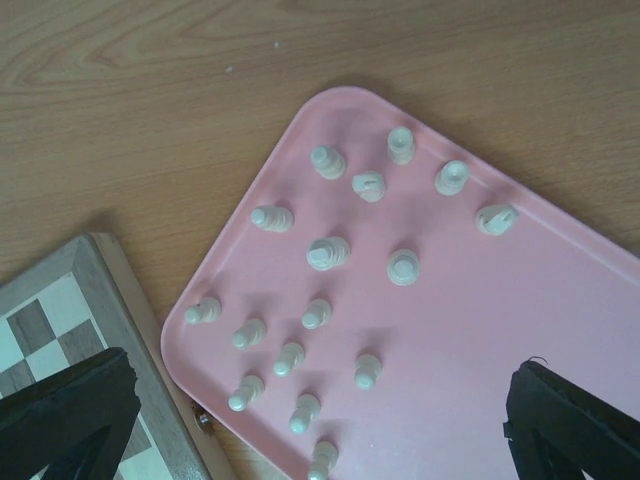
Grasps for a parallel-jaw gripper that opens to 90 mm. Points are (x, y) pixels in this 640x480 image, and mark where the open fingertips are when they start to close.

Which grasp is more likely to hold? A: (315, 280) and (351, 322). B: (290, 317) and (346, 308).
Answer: B

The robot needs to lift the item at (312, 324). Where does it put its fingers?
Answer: [[301, 292], [337, 334]]

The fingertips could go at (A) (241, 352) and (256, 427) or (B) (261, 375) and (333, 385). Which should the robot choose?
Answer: A

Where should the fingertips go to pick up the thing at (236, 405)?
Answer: [[231, 367], [268, 409]]

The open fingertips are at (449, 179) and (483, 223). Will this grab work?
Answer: No

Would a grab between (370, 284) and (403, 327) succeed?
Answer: No

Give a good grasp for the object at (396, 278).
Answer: [[369, 267], [437, 264]]

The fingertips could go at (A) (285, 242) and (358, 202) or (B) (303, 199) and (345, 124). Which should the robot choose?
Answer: B

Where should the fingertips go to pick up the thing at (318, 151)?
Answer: [[294, 191], [372, 143]]

